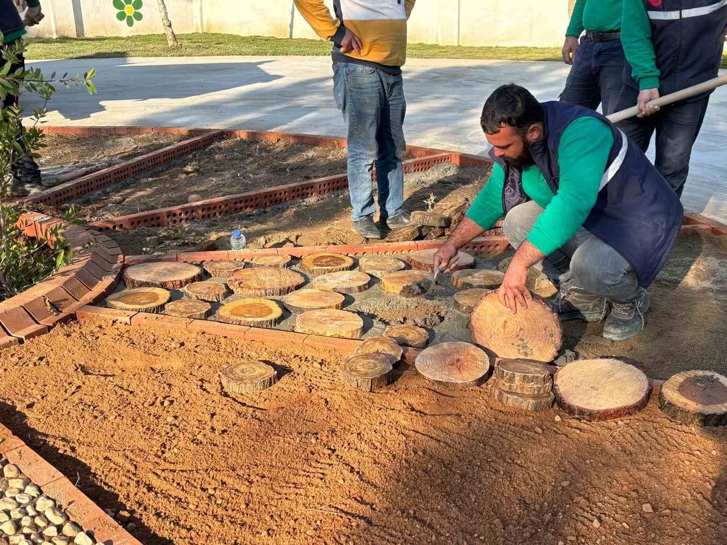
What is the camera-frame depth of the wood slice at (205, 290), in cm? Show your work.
Edge pixels: (182, 290), (228, 292)
True span parallel to the image plane ≈ 24.3 cm
Span in the image = √((228 - 182)² + (292 - 290)²) = 46 px
Focal length ≈ 700 px
Depth = focal length × true span / span in the image = 700 × 24.3 / 46 = 369.8 cm
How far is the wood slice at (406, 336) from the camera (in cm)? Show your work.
Edge pixels: (383, 332), (428, 339)
True span parallel to the image plane ≈ 21.4 cm
Span in the image = √((428 - 383)² + (339 - 332)²) = 46 px
Depth = focal length × true span / span in the image = 700 × 21.4 / 46 = 325.7 cm
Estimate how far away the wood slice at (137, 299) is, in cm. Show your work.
Edge pixels: (104, 299), (169, 299)
True span parallel to the image plane ≈ 33.6 cm
Span in the image = 169 - 104 = 65 px
Depth = focal length × true span / span in the image = 700 × 33.6 / 65 = 361.8 cm
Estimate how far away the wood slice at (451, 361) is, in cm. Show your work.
Edge pixels: (414, 363), (490, 363)
True span parallel to the image plane ≈ 32.1 cm
Span in the image = 490 - 414 = 76 px
Depth = focal length × true span / span in the image = 700 × 32.1 / 76 = 295.7 cm
